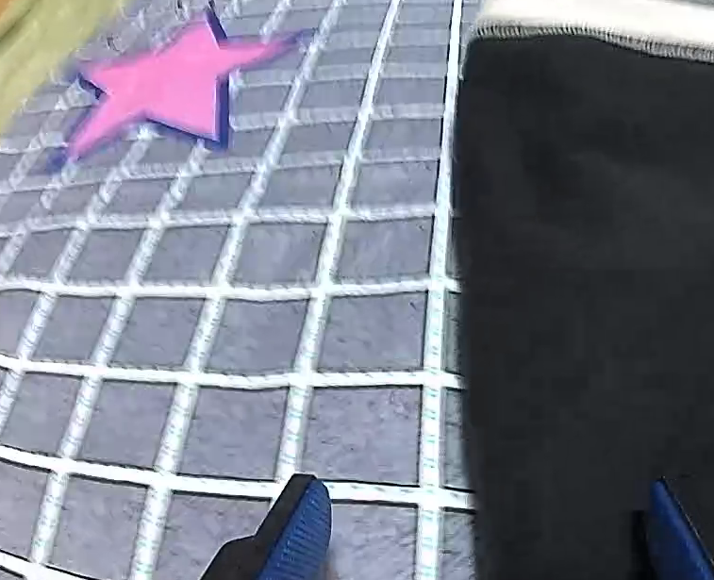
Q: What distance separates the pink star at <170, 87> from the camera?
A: about 33.6 cm
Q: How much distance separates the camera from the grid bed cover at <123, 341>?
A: about 21.1 cm
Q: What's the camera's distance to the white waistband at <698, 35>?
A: about 22.4 cm
